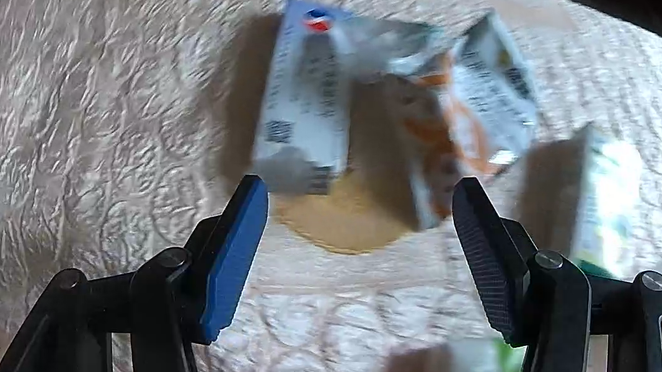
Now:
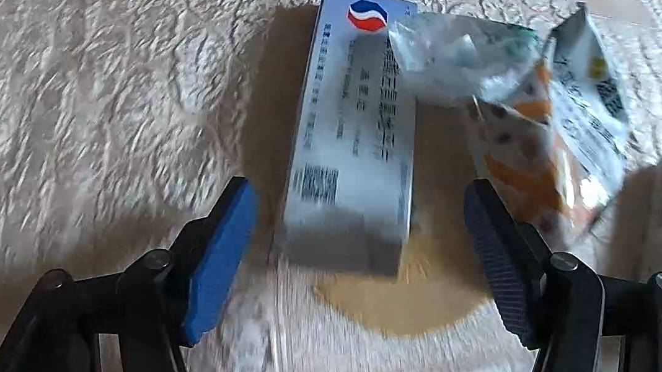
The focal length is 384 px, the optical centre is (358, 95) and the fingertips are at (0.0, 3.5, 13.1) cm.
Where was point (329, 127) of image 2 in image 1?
[288, 94]
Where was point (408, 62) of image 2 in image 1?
[344, 51]
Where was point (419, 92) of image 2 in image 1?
[351, 70]
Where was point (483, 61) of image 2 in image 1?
[397, 48]
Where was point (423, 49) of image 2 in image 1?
[355, 42]
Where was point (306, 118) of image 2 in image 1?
[271, 88]
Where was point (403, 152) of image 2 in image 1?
[341, 113]
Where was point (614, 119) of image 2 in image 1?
[522, 100]
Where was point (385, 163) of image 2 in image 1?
[328, 119]
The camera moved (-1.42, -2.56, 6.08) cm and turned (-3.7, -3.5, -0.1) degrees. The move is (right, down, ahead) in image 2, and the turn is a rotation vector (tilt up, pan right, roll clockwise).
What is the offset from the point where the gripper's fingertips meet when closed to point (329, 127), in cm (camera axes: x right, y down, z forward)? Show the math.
In image 1: (288, 94)
Lens distortion: small
Corrected for the turn = (288, 94) rotated by (3.7, 3.5, 0.1) degrees = (312, 69)
Parallax in y = 69 − 127 = -58 px
Pixels from centre = 69 − 95 = -26 px
Depth = (focal length × move down − pixels from centre × move ahead) / parallax = (384 × (-2.56) − (-26) × 6.08) / (-58) = (-983.04 − (-158.08)) / (-58) = -824.96 / (-58) = 14.2 cm
Right of the camera = (x − centre x) × depth / focal length = (329 − 358) × 14.2 / 384 = -1.1 cm
Down from the camera = (y − centre y) × depth / focal length = (127 − 95) × 14.2 / 384 = 1.2 cm
From the fingertips = (right, down, depth) − fingertips = (-1.1, 1.2, 14.2) − (0.0, 3.5, 13.1) = (-1.1, -2.3, 1.1) cm
Would the fingertips close on that exact spot? no
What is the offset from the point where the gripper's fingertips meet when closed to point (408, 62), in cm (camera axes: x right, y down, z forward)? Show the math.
In image 1: (344, 51)
Lens distortion: small
Corrected for the turn = (344, 51) rotated by (3.7, 3.5, 0.1) degrees = (368, 26)
Parallax in x = 368 − 408 = -40 px
Pixels from centre = 368 − 358 = 10 px
Depth = (focal length × move right − pixels from centre × move ahead) / parallax = (384 × (-1.42) − 10 × 6.08) / (-40) = (-545.28 − 60.8) / (-40) = -606.08 / (-40) = 15.2 cm
Right of the camera = (x − centre x) × depth / focal length = (408 − 358) × 15.2 / 384 = 2.0 cm
Down from the camera = (y − centre y) × depth / focal length = (62 − 95) × 15.2 / 384 = -1.3 cm
From the fingertips = (right, down, depth) − fingertips = (2.0, -1.3, 15.2) − (0.0, 3.5, 13.1) = (2.0, -4.8, 2.1) cm
Would the fingertips close on that exact spot? no
